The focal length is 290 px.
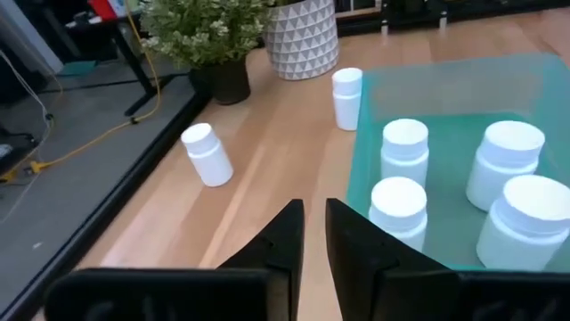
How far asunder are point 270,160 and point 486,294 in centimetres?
34.3

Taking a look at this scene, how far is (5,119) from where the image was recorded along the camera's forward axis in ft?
11.636

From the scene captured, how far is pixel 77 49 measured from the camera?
4.007 m

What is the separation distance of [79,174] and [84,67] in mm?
2865

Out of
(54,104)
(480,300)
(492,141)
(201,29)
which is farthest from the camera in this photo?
(54,104)

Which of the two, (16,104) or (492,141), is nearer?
(492,141)

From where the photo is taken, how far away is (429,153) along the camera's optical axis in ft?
1.050

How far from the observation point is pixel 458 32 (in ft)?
1.742

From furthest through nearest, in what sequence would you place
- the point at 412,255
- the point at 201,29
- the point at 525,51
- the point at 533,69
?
the point at 525,51, the point at 201,29, the point at 533,69, the point at 412,255

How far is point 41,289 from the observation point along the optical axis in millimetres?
283

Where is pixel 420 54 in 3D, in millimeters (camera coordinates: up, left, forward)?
(189, -232, 498)

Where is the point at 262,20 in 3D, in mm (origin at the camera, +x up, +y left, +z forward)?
(210, 37, 424)

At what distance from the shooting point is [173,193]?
1.204ft

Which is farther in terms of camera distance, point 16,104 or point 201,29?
point 16,104

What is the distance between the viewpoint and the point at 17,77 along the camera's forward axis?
3476 mm

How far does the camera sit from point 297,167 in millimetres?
352

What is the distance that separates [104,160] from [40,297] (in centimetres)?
240.7

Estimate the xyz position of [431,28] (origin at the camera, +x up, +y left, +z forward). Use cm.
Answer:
(26.9, -28.8, 57.2)

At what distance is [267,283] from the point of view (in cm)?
3.5

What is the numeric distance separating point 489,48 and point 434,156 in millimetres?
286

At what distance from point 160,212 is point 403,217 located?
27.7 centimetres

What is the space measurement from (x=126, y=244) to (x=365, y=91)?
323mm

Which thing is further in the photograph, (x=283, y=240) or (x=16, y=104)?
(x=16, y=104)
